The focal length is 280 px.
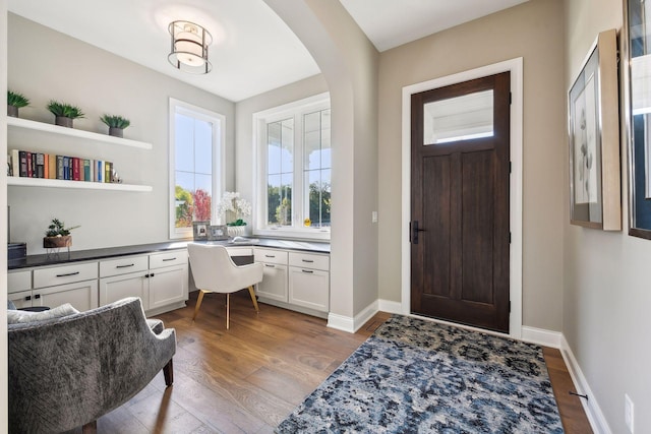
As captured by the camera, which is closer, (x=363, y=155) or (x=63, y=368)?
(x=63, y=368)

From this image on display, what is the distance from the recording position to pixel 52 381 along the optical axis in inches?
45.4

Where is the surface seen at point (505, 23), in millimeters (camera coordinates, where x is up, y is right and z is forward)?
(1740, 1617, 2525)

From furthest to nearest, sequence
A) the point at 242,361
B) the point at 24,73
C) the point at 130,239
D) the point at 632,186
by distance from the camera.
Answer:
the point at 130,239 > the point at 24,73 > the point at 242,361 > the point at 632,186

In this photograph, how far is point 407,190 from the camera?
3.00m

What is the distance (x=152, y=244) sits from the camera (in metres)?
3.50

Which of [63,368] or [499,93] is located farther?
[499,93]

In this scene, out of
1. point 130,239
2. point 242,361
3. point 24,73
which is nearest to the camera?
point 242,361

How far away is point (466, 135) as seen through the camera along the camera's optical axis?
2.71 meters

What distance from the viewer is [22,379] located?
112 cm

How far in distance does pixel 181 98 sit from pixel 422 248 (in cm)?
368

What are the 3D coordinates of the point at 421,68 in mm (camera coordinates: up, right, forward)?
(1551, 1004, 2930)

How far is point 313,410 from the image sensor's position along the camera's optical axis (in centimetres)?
163

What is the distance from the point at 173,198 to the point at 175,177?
0.31 m

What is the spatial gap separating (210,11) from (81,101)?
5.64 ft

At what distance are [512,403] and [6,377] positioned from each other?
2346 millimetres

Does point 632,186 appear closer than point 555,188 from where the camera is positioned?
Yes

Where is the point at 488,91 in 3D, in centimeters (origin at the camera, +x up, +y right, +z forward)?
(117, 153, 262)

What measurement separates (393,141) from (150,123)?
2981 mm

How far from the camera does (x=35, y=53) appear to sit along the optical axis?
2.65 metres

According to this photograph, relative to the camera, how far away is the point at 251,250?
3514 millimetres

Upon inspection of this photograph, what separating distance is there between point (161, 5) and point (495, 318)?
4.07m

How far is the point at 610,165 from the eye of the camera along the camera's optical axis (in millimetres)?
1265
